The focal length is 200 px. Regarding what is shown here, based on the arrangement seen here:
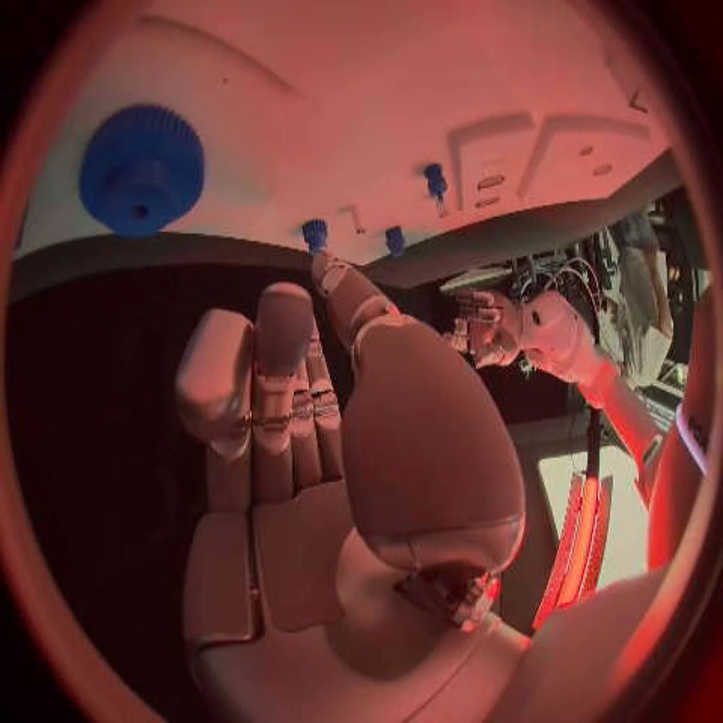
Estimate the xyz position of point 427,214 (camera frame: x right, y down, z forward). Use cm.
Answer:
(7.6, -12.4, 18.7)

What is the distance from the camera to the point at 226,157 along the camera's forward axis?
6.8cm

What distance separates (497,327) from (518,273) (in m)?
1.369

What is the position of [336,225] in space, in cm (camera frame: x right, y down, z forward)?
(-1.7, -10.0, 17.2)

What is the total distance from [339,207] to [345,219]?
0.021m

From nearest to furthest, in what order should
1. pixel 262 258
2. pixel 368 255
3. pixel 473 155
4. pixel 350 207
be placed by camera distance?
1. pixel 473 155
2. pixel 350 207
3. pixel 262 258
4. pixel 368 255

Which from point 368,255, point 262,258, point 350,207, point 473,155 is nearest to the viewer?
point 473,155

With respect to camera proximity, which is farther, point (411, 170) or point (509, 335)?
point (509, 335)

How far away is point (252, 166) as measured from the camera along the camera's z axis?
3.15 inches

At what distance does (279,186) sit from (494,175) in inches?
6.31

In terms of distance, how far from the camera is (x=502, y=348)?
0.234 m

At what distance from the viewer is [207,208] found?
0.302 ft

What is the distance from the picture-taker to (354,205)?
0.149m

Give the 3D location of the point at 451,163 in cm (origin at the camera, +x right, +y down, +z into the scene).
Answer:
(6.8, -11.3, 11.0)

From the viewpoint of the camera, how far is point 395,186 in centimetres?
13.3

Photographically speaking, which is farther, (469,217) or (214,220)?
(469,217)

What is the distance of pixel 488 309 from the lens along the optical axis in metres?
0.207

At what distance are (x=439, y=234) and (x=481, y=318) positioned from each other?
0.363 feet

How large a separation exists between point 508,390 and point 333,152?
10.582 feet

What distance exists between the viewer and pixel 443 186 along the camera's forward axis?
0.118 m

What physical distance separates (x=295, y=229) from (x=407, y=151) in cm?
10.3

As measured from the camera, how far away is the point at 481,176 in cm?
11.6

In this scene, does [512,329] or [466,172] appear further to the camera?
[512,329]
